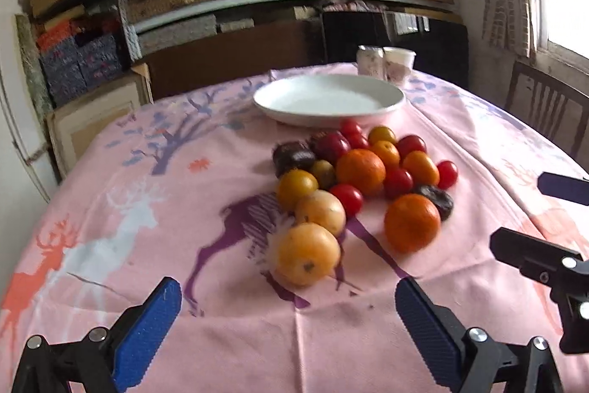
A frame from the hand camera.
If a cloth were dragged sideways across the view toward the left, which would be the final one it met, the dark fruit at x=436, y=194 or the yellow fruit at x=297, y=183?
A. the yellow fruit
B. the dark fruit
A.
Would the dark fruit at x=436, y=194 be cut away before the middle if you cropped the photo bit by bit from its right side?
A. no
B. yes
B.
